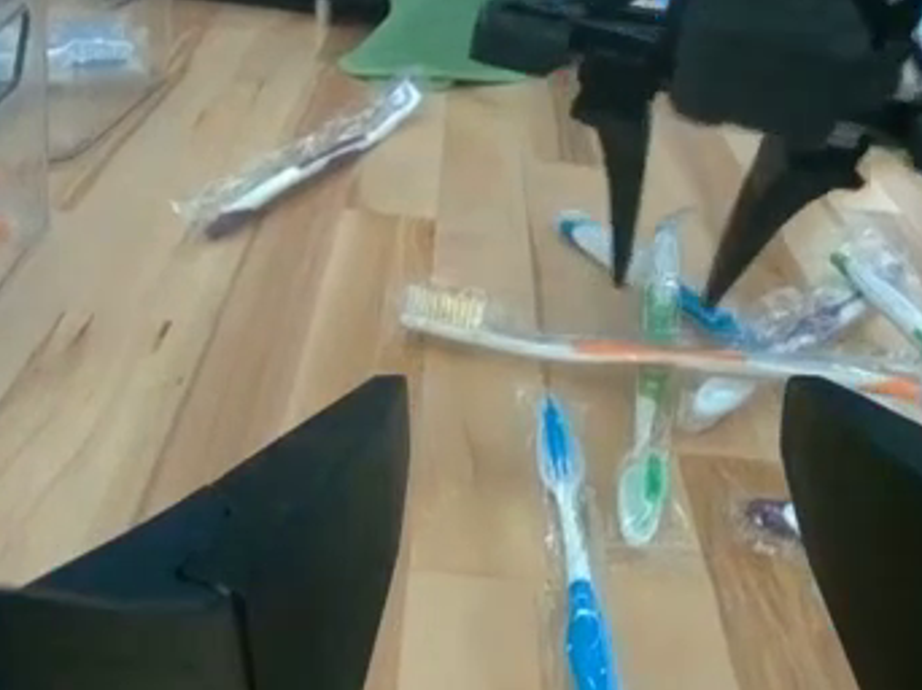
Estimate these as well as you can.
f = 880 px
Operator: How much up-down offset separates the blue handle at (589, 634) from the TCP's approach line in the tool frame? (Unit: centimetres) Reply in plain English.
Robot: On the wrist cam picture, the blue handle at (589, 634) is away from where the fingers aim, vertically, by 11.5 cm down.
